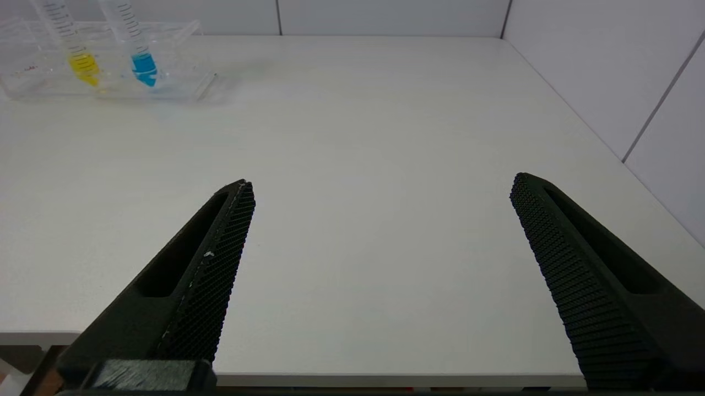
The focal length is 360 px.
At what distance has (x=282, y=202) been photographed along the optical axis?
0.343m

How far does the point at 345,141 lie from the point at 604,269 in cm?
35.8

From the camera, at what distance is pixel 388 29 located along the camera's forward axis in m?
0.682

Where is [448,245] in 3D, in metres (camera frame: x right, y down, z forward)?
(0.078, 0.036, 0.301)

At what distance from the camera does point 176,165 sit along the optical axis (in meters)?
0.384

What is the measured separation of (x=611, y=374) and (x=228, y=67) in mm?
625

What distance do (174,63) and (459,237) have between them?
0.440 metres

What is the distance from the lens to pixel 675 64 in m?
0.318

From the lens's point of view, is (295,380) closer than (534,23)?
Yes

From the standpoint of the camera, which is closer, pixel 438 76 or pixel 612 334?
pixel 612 334

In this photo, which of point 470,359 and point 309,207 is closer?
point 470,359

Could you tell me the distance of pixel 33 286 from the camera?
272mm

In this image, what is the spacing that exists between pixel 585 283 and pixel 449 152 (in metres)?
0.334

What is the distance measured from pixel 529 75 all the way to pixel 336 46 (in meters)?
0.329

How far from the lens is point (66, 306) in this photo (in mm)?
261

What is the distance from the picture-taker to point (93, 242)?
304mm

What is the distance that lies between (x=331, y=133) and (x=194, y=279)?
36.6cm

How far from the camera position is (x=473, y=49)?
2.106 feet

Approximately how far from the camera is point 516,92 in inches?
20.19

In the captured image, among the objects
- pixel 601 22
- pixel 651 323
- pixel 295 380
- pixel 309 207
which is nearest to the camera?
pixel 651 323

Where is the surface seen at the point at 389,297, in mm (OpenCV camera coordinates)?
(25, 70, 265)

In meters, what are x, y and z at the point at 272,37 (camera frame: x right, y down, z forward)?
(-0.159, -0.316, 0.684)

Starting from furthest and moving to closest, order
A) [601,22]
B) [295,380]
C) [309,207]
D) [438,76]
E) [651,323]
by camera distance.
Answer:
[438,76]
[601,22]
[309,207]
[295,380]
[651,323]
